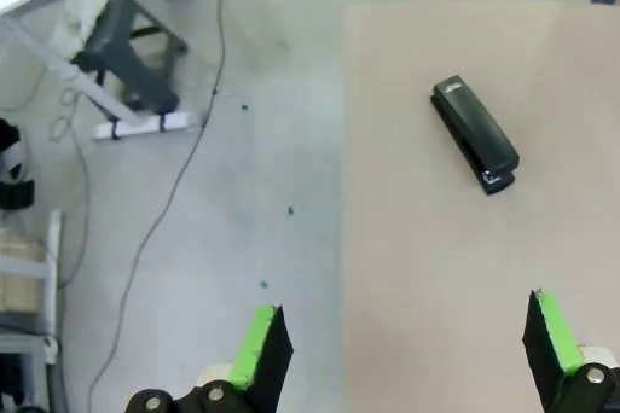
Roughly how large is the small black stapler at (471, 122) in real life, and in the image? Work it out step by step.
True span ≈ 12.1 cm
Endpoints: (446, 80), (508, 185)
Span in pixels = sqrt((508 - 446)^2 + (185 - 80)^2) = 122 px
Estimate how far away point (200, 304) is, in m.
1.307
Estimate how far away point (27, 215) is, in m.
1.454
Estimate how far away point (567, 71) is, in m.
0.454
